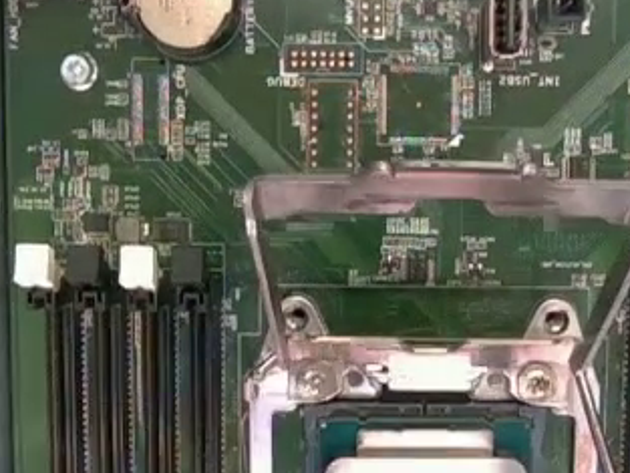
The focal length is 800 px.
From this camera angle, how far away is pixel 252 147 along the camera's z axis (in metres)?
0.174

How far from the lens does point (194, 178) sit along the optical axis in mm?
176

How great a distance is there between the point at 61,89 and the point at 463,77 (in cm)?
8.7

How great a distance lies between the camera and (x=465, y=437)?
16.4 centimetres

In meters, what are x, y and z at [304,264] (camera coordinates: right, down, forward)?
(-0.002, 0.006, 0.175)

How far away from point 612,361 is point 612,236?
0.027 meters

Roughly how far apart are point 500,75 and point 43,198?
0.336 ft

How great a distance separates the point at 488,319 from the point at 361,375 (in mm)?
30

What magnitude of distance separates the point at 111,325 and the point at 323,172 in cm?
5.6

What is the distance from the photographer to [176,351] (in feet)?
0.580

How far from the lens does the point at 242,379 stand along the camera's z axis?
0.176 m

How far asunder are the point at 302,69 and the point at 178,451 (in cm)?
8.8

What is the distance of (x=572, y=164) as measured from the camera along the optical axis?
169 millimetres

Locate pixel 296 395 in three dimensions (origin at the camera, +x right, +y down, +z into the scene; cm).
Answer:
(-0.4, 3.4, 17.2)

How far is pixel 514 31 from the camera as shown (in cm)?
15.7

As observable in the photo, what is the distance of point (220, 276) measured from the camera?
0.176 m

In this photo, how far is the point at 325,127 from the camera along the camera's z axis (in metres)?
0.173

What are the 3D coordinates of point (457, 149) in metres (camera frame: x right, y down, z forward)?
(0.031, -0.019, 0.171)
